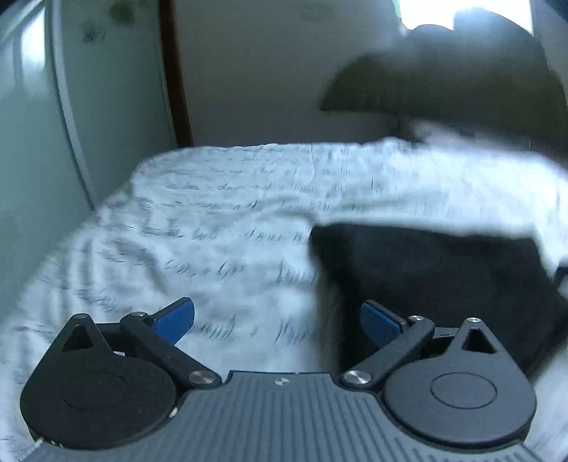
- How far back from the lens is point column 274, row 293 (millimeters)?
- I'd estimate 229 millimeters.
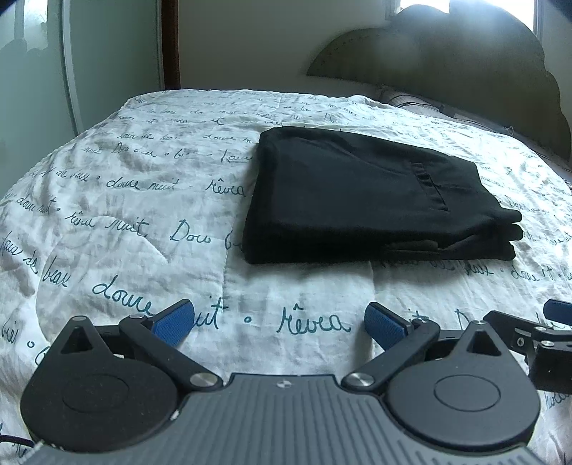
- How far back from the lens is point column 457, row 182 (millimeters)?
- I'd estimate 246 millimeters.
